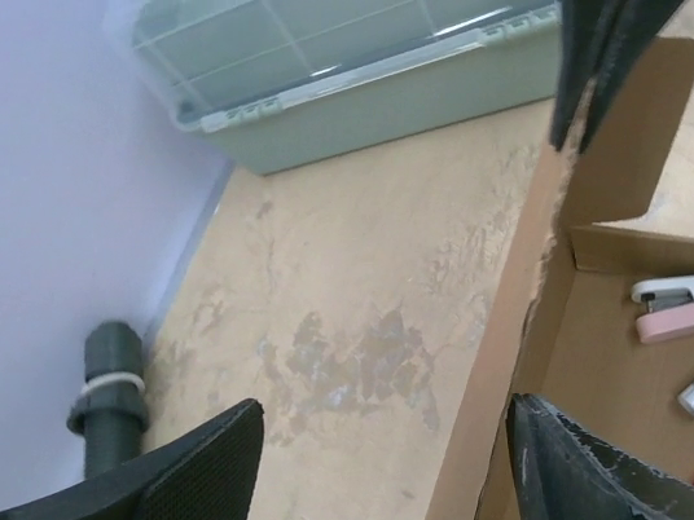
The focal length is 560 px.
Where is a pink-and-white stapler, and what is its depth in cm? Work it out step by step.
Position in the image: (690, 300)
Edge pixels: (679, 276), (689, 333)
Size in the image = sqrt((689 - 679)^2 + (333 - 276)^2) = 58 px
Actual size: about 4.0 cm
Distance from the camera = focal length * actual size / size in the image = 560 * 4.0 / 58 = 38.6 cm
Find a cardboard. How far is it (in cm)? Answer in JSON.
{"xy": [561, 349], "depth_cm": 42.8}
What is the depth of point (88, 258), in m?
0.551
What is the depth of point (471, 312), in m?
0.470
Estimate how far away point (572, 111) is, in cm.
16.8
